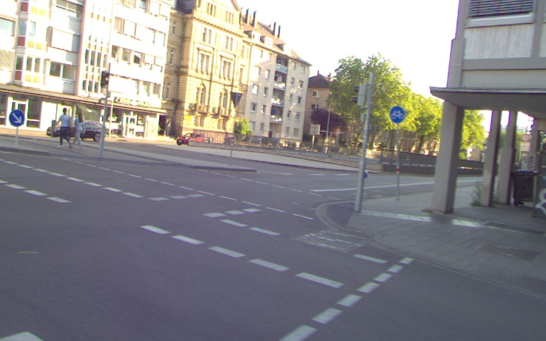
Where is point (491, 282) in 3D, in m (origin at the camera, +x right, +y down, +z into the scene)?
(3.09, 1.54, 7.27)

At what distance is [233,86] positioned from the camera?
67630 millimetres

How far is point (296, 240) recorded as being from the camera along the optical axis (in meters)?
8.29

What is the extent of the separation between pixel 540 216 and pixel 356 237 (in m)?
8.55

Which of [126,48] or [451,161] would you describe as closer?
[451,161]

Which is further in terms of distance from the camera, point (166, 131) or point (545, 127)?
point (166, 131)

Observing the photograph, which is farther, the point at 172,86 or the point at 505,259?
the point at 172,86

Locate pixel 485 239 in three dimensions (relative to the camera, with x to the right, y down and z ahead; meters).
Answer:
(4.38, 1.37, 10.52)

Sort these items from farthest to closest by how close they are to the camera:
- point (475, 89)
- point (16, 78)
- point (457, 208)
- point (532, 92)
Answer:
point (16, 78)
point (457, 208)
point (475, 89)
point (532, 92)

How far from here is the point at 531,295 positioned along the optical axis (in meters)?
6.86

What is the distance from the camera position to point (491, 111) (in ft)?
44.8

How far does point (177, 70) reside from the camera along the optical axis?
60071mm

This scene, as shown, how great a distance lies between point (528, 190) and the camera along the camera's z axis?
61.8 ft

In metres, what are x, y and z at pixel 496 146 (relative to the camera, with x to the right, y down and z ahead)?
(7.51, -0.81, 17.03)

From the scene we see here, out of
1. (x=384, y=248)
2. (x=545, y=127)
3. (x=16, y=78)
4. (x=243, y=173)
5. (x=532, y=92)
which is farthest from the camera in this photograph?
(x=16, y=78)

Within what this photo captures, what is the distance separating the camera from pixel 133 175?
14.3 m

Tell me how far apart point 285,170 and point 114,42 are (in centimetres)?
3213

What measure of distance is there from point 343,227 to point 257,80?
2644 inches

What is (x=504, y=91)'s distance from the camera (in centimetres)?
1087

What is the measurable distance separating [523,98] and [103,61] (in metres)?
44.2

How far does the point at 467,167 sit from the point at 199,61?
35.2m

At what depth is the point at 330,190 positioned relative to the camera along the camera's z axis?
18.3 m

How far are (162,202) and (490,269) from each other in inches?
245
